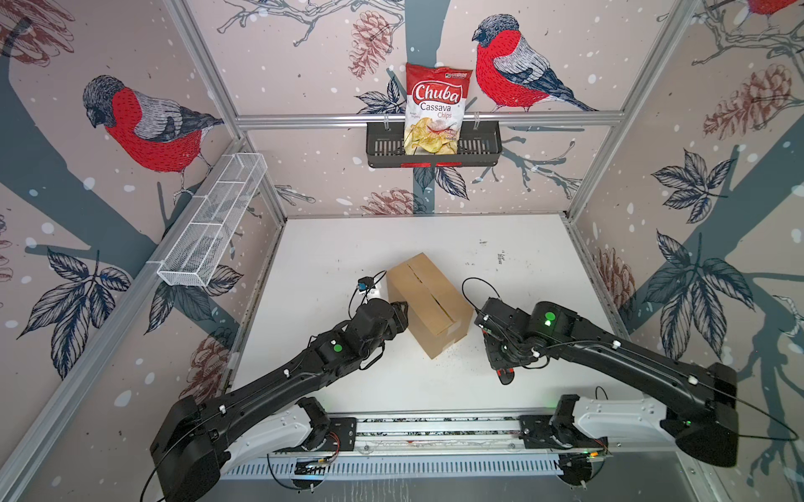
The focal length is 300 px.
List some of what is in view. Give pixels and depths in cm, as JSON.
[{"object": "aluminium base rail", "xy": [381, 446], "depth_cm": 73.2}]
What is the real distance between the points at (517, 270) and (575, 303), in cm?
20.6
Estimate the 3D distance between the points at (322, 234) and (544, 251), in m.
0.844
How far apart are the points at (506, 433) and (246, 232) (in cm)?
98.6
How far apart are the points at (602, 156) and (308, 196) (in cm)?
108.6
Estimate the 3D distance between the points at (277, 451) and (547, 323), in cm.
68.4
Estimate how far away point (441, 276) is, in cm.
85.9
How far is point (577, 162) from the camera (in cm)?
108.5
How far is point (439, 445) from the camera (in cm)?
73.3
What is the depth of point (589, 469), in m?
0.706
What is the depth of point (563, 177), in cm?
115.4
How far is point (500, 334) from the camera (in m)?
0.565
